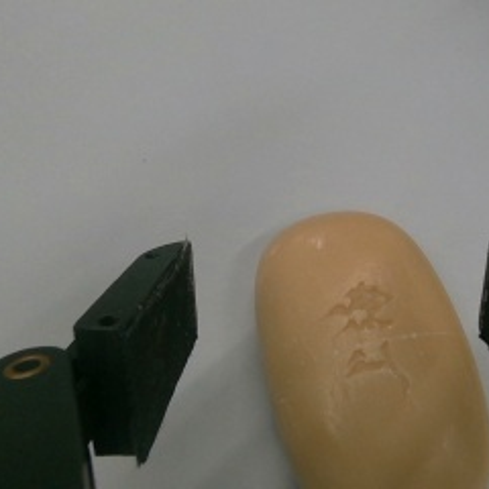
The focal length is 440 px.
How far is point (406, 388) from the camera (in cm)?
11.5
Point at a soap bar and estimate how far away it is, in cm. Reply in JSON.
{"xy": [373, 382], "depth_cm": 11.6}
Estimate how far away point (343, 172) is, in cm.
17.6
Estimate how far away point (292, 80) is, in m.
0.201
